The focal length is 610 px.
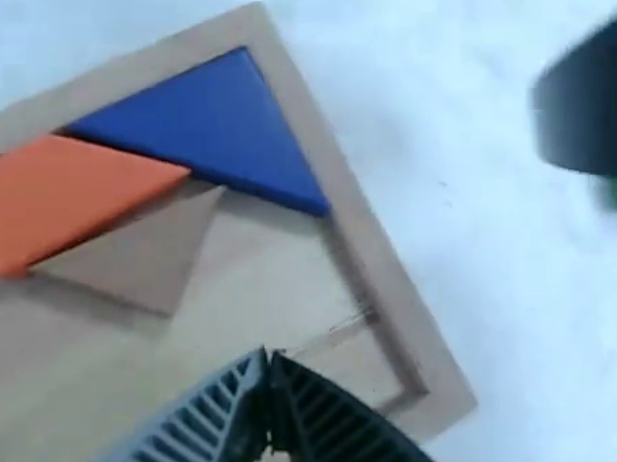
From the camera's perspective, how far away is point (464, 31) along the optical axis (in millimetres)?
182

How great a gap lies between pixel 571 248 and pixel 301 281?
7.9 centimetres

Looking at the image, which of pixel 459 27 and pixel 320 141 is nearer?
pixel 320 141

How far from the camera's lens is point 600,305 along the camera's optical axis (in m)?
0.174

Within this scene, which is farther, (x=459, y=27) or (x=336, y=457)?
(x=459, y=27)

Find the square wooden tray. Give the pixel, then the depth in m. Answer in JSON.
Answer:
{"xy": [369, 251], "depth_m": 0.156}

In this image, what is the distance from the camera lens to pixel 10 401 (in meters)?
0.139

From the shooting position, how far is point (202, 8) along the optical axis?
0.168 meters

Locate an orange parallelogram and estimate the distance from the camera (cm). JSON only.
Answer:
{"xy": [23, 201], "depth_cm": 14.0}

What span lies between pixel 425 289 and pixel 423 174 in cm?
3.2

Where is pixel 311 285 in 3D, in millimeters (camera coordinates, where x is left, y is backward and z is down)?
(-1, -157, 14)

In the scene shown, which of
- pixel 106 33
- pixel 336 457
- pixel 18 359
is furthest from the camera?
pixel 106 33

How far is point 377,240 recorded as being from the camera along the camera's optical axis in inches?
6.18

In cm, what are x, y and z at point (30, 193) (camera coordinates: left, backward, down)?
(6.3, -14.1, -0.9)

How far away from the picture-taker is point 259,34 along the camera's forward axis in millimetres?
160

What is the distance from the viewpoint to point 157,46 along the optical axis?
0.154m

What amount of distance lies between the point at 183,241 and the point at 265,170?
2.7 centimetres

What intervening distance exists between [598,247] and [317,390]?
0.358 ft

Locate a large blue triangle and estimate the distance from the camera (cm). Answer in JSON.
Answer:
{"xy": [212, 125], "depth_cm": 15.2}

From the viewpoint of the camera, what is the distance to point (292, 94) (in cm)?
15.9
